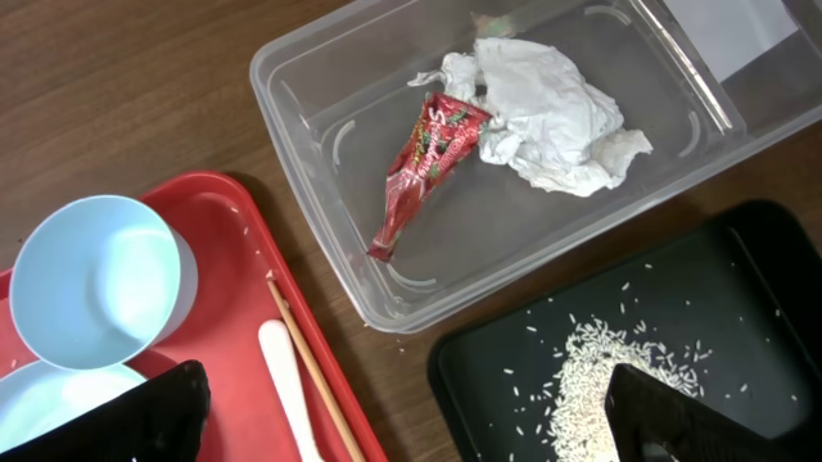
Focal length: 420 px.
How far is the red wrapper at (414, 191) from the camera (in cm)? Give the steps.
Real size ~ 13.3 cm
Edge pixels: (379, 258), (462, 102)
Size in pixels = sqrt((462 - 379)**2 + (258 - 102)**2) = 177 px
Distance from the camera = focal length * real size / size in pixels = 420 * 13.3 / 177 = 31.6 cm
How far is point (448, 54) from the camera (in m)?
0.329
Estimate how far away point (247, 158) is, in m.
0.344
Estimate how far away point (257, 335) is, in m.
0.314
